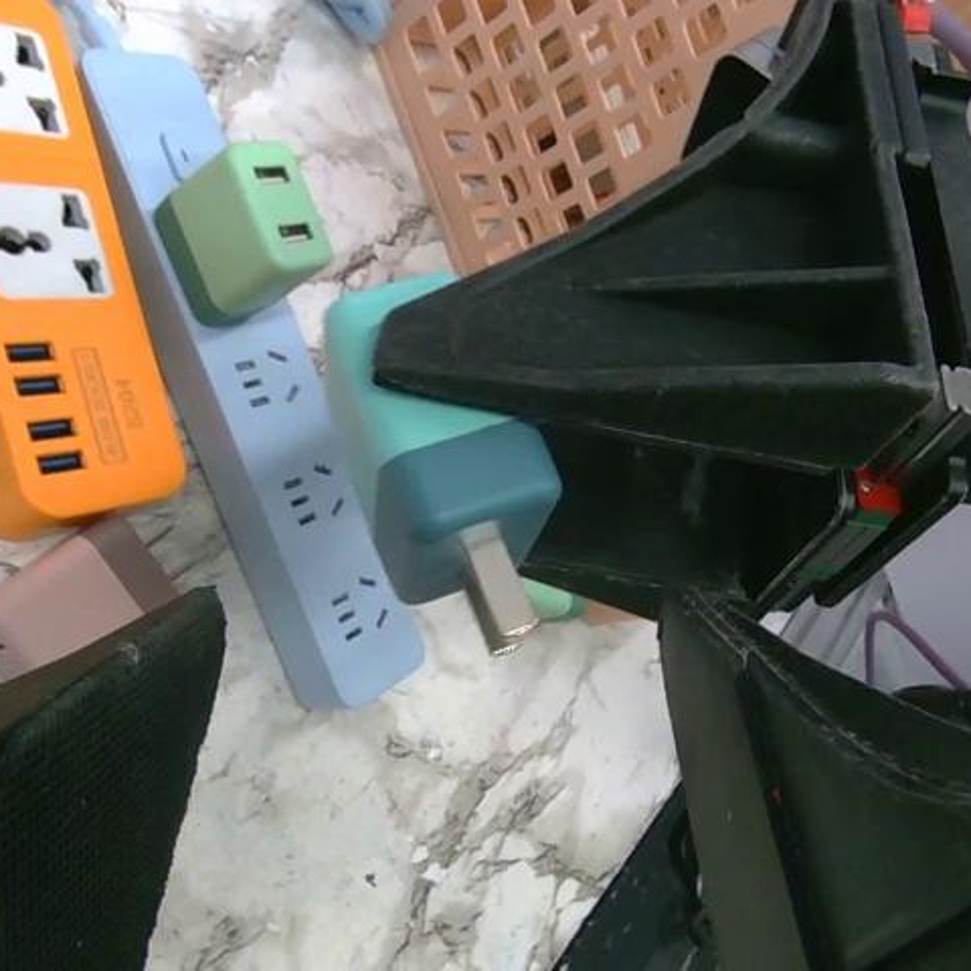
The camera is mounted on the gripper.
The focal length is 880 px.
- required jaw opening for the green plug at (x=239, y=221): 5.0 cm
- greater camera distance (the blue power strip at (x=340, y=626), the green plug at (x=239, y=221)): the blue power strip
